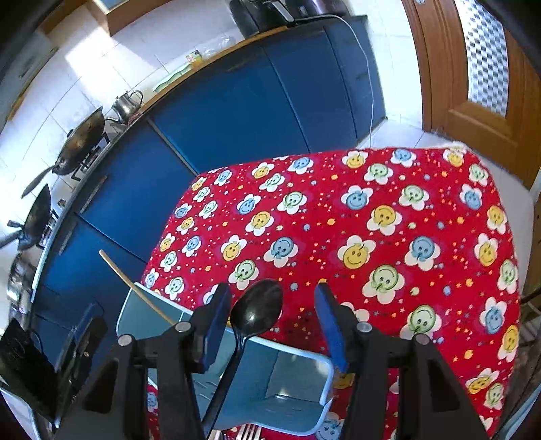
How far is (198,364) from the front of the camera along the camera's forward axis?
0.063 m

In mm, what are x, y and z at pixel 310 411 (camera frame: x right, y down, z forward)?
(35, 157, 133)

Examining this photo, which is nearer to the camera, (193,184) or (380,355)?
(380,355)

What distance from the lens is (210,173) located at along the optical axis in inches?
16.63

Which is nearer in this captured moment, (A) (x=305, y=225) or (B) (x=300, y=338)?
(B) (x=300, y=338)

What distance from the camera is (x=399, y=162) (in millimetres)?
235

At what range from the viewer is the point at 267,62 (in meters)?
0.557

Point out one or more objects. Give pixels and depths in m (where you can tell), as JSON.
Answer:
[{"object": "black spoon", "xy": [260, 309], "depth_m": 0.107}, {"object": "light blue caddy", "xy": [310, 360]}, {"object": "red smiley-print worktop", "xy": [389, 237], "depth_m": 0.195}]

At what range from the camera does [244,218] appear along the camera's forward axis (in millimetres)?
303

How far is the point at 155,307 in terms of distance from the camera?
0.547ft

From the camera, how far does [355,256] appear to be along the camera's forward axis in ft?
0.662

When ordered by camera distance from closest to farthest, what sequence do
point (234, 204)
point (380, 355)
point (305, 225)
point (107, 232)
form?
point (380, 355), point (305, 225), point (234, 204), point (107, 232)

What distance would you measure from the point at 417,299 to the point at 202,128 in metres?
0.695

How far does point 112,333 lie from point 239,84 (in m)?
1.220

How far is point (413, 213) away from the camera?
0.194 meters

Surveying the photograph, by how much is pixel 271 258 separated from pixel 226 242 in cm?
8.1

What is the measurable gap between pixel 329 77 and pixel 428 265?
0.959 m

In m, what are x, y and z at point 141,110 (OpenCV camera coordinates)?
(-0.365, -0.352, 0.420)
